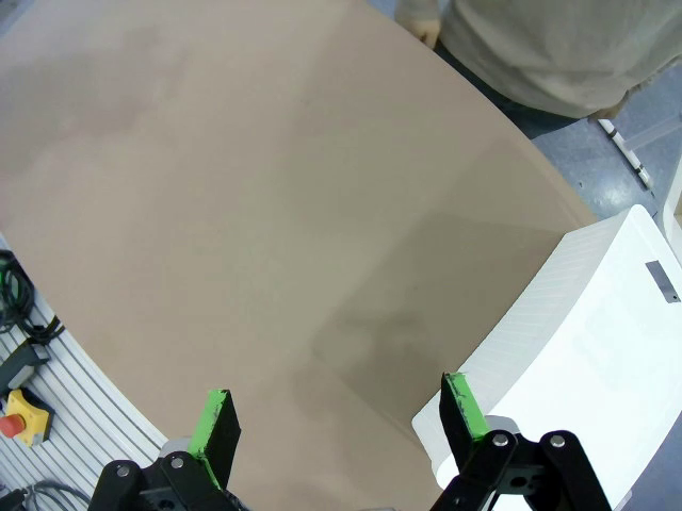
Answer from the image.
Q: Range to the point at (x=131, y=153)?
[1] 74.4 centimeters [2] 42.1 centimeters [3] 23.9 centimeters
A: 2
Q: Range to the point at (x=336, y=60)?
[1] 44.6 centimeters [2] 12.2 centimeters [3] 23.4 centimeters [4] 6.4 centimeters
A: 1
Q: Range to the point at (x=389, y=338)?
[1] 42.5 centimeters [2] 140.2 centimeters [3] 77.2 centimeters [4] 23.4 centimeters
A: 1
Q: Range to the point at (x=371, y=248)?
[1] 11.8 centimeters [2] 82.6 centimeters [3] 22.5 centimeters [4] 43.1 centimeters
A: 4
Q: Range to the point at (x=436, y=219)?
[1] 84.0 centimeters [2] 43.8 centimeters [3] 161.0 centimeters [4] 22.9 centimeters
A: 2
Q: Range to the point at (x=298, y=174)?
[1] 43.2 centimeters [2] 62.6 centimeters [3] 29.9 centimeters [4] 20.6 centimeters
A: 1
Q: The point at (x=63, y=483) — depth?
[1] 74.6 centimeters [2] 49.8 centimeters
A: 2
